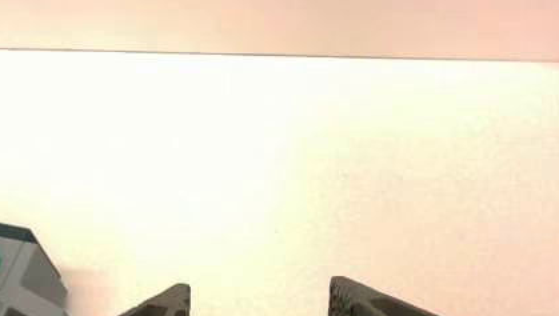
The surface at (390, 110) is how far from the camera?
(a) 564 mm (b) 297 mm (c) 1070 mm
a

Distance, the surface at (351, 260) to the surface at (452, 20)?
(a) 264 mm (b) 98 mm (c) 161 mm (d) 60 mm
a

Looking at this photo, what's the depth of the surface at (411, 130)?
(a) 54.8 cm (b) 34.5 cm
a

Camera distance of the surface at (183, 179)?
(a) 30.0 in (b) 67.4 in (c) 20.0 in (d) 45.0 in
c

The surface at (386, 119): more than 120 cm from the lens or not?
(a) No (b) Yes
a

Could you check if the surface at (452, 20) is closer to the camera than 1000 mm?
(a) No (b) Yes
b

